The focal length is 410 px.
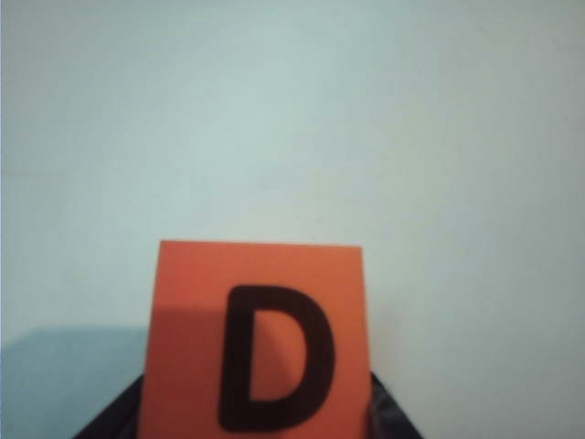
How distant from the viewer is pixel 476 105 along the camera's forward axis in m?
0.196

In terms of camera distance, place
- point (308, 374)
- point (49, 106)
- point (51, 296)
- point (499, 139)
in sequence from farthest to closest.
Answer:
point (499, 139)
point (49, 106)
point (51, 296)
point (308, 374)

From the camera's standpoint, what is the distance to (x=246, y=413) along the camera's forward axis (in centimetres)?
8.4

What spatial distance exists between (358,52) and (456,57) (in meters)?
0.050

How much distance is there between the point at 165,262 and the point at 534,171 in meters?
0.165

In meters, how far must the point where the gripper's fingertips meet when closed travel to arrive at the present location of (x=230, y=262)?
0.029

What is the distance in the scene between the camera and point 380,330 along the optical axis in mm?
148

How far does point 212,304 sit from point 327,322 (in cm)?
2.6

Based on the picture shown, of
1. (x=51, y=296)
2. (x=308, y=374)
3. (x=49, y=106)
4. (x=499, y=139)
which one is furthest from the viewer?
(x=499, y=139)

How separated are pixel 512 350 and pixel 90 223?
0.158m

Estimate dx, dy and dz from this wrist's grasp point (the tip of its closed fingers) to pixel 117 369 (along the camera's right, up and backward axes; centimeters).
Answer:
(-4.8, -0.9, -3.6)

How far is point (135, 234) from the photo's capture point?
0.487 feet

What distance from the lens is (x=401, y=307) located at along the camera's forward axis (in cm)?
15.2

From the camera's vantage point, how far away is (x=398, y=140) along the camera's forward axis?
182mm

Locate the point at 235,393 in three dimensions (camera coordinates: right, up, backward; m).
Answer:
(-0.013, -0.035, -0.085)

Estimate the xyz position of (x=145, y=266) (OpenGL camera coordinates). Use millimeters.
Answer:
(-54, -16, -145)

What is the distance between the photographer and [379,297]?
15.3 cm

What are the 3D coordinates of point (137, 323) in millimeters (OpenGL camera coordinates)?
(-54, -34, -137)

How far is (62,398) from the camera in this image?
12.6 cm

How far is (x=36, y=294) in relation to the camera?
0.136 meters

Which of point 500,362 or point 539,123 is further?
point 539,123

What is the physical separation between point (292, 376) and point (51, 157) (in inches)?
4.97

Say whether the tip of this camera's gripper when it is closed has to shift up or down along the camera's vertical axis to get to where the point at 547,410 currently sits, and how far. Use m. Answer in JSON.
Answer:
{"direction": "down", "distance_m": 0.028}

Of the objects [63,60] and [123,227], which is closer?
[123,227]

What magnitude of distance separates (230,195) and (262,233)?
0.020 meters

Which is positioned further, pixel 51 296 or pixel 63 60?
pixel 63 60

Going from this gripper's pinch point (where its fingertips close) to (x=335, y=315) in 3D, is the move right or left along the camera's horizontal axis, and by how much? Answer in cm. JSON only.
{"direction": "right", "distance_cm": 1.7}
